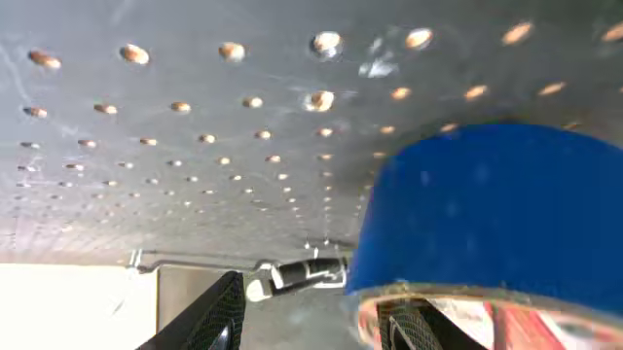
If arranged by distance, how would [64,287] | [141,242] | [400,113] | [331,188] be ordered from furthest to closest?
[64,287] > [141,242] > [331,188] > [400,113]

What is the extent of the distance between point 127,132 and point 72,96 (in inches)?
0.72

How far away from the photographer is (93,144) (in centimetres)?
9.8

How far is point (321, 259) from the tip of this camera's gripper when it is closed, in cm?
19.4

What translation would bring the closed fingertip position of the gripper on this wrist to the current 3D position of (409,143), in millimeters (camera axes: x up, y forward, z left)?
(42, 3, -32)

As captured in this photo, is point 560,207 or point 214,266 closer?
point 560,207

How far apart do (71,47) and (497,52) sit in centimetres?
8.3

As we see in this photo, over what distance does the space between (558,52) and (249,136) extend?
3.01 inches

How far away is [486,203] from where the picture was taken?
6.8 cm

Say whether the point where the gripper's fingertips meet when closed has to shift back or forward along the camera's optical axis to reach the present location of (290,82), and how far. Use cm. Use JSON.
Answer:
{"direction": "back", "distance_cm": 2.8}

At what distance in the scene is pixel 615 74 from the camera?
0.233 feet

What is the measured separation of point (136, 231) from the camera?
24.0cm

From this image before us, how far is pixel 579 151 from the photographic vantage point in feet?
0.245

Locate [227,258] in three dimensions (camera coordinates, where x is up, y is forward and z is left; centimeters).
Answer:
(-10.6, 42.1, 10.9)

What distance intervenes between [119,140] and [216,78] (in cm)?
4.7

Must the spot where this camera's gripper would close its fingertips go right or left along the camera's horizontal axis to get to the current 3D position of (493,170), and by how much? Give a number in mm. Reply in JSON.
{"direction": "right", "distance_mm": 42}

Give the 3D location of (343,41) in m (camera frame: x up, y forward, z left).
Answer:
(0.026, 0.060, -0.006)

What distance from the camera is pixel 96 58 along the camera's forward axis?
0.206 ft

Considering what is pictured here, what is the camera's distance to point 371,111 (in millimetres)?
84

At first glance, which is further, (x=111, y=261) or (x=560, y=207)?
(x=111, y=261)

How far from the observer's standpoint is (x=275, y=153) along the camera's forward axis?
108 mm

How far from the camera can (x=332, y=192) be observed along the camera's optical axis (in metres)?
0.156

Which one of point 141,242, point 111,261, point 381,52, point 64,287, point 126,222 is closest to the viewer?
point 381,52

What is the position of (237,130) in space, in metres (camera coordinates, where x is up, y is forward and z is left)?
(0.014, 0.092, 0.021)

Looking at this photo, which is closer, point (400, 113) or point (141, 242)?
point (400, 113)

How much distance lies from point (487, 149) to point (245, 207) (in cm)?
12.9

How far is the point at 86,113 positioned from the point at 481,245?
0.098 metres
